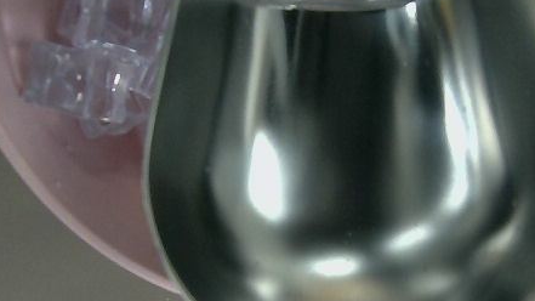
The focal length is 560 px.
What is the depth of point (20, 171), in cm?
15.5
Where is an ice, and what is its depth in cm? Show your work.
Location: (87, 83)
Endpoints: (81, 120), (95, 46)
Size in the image = sqrt((95 - 81)^2 + (120 - 46)^2) = 75 px
Physical size ≈ 2.3 cm
Distance = focal length * physical size / size in the image = 560 * 2.3 / 75 = 17.2 cm
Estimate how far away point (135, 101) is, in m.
0.185
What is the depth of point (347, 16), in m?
0.151
